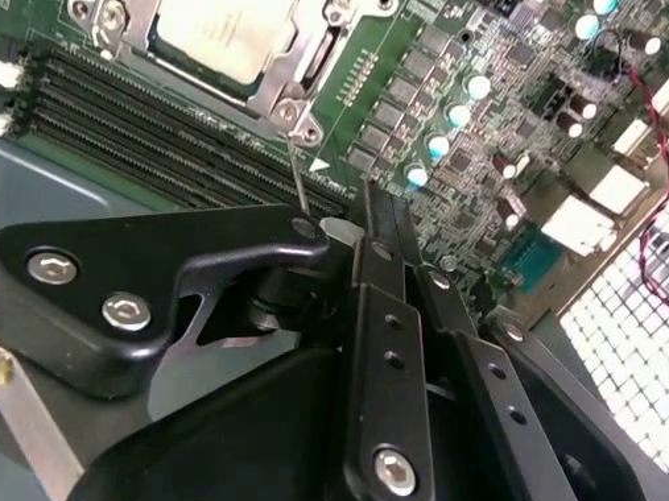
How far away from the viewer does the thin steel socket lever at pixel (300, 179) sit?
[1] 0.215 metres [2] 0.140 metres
[1]
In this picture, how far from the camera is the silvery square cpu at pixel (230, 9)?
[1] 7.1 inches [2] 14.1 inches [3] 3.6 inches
[1]
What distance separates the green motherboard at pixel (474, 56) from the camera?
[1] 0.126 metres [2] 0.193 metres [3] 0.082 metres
[2]
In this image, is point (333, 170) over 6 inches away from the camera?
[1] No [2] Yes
[2]
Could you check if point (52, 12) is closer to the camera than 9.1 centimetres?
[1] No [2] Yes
[1]
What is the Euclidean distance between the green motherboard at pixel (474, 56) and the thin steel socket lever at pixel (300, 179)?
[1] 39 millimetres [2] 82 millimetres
[2]
